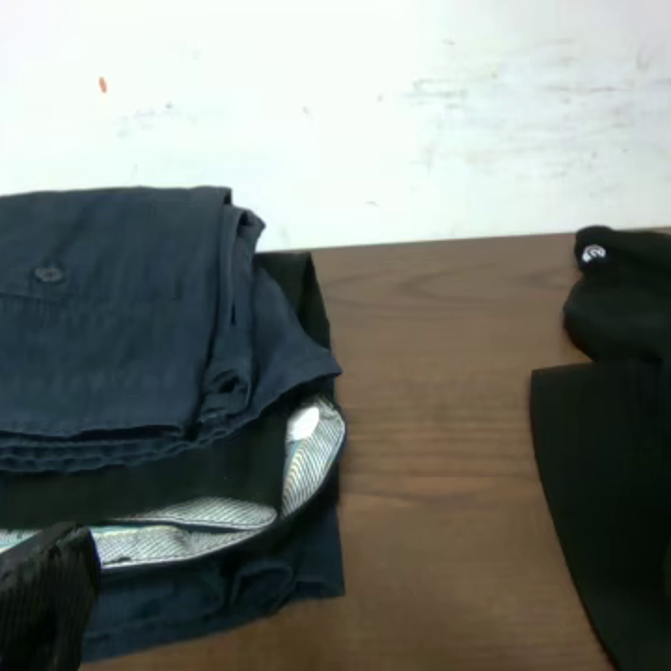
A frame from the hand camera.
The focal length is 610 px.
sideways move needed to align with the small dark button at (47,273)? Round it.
For the small dark button at (47,273): 18 centimeters left.
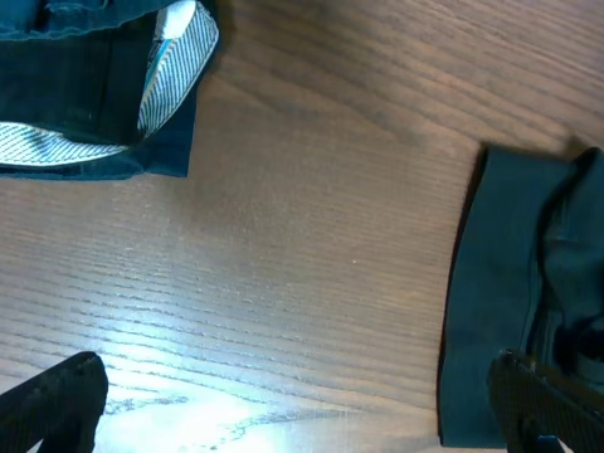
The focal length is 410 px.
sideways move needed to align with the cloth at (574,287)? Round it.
For the cloth at (574,287): 21 centimeters right.
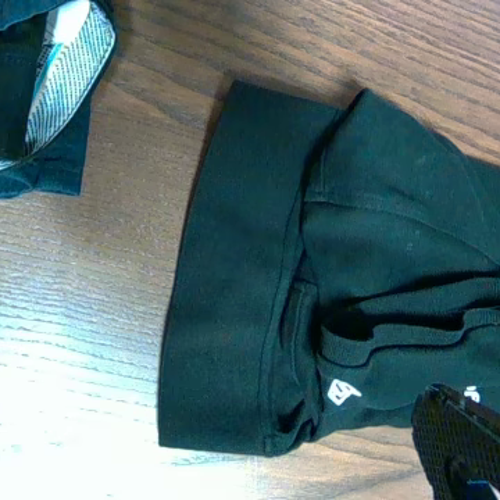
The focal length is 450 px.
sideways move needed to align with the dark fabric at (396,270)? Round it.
For the dark fabric at (396,270): 12 centimeters right.
